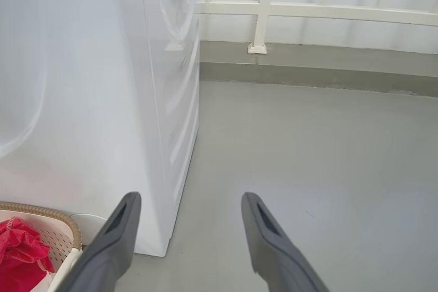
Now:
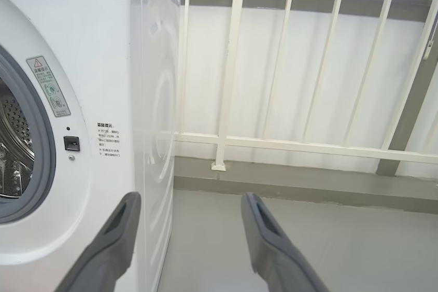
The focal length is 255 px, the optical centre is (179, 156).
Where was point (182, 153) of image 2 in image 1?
[210, 33]
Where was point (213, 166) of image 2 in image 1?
[250, 48]
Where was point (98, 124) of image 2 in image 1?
out of view
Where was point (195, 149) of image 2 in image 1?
[226, 26]
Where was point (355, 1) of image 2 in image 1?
out of view
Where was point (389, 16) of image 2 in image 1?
out of view
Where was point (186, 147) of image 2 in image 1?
[216, 21]
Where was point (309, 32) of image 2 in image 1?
out of view
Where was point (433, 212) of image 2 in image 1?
out of view
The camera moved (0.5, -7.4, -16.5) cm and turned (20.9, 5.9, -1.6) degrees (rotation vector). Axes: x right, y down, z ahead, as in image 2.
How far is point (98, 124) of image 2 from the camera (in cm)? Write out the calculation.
Same point in image 1: out of view, so can't triangulate
Depth by eye: about 32.7 cm
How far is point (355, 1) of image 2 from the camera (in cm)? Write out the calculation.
Same point in image 1: out of view, so can't triangulate
Depth by eye: about 96.4 cm
